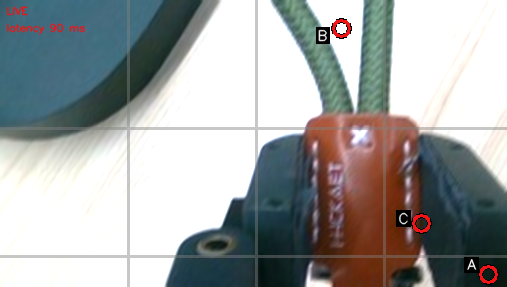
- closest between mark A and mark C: mark A
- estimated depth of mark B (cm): 22.8
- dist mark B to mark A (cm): 17.3
